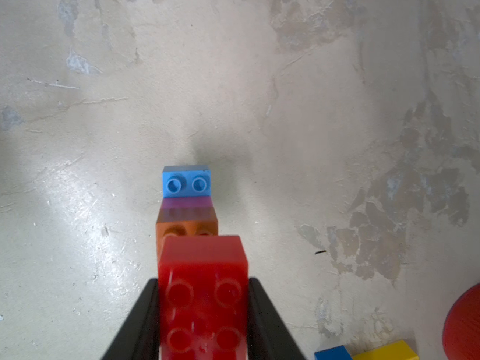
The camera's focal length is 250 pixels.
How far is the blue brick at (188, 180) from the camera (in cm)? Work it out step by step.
Actual size ≈ 3.1 cm
Edges: (162, 182), (210, 180)
Size in the image = √((210 − 162)² + (182 − 180)²) = 48 px
Depth = focal length × actual size / size in the image = 250 × 3.1 / 48 = 16.1 cm
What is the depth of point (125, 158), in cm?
21.5
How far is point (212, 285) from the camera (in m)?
0.09
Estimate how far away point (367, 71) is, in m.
0.22
